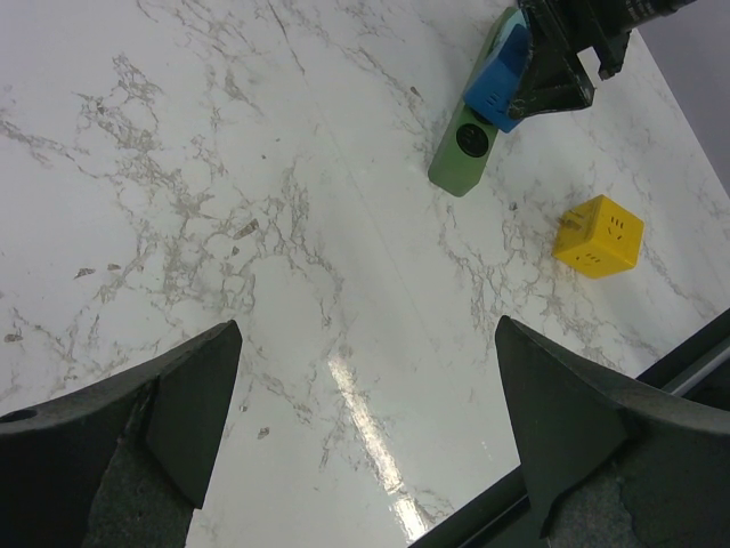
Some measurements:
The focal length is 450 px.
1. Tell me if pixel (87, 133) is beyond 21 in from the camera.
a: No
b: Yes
a
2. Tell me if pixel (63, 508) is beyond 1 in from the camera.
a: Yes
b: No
a
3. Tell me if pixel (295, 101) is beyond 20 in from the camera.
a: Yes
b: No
b
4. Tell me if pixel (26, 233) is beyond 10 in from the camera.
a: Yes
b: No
a
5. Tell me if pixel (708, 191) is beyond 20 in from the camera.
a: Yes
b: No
a
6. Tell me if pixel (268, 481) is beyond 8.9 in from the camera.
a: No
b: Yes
b
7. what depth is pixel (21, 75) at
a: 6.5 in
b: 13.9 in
b
